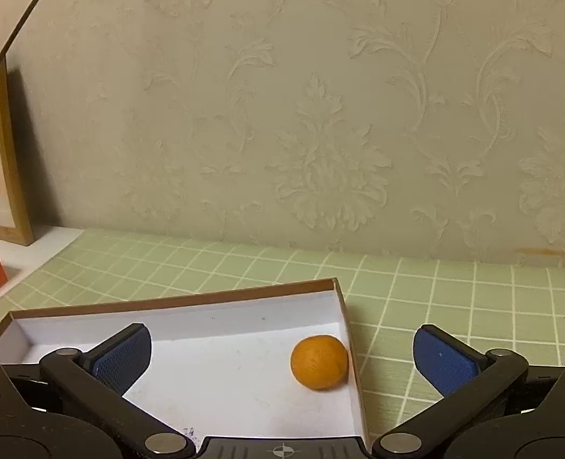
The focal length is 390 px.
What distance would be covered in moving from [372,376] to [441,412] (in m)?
0.22

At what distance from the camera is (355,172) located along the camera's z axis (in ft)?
1.33

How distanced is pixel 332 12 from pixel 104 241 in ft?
1.42

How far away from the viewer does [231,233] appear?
510mm

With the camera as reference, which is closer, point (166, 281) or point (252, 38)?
point (252, 38)

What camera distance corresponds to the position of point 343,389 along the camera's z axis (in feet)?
0.86

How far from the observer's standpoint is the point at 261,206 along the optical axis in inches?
18.56

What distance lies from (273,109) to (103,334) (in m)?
0.28

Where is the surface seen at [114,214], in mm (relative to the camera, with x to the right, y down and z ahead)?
(-266, -24, 597)

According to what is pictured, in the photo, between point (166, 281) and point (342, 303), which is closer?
point (342, 303)

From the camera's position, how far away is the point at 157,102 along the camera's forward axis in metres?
0.47

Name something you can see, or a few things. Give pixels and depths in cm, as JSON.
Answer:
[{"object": "orange", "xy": [318, 362], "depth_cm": 25.0}]

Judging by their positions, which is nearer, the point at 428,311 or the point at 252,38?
the point at 428,311

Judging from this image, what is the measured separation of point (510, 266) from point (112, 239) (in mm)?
509

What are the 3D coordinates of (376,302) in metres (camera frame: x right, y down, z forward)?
(0.083, 0.065, 0.345)

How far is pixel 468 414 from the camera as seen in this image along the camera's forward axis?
0.06 meters

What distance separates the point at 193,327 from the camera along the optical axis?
1.091ft

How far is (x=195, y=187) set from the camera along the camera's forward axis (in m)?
0.50
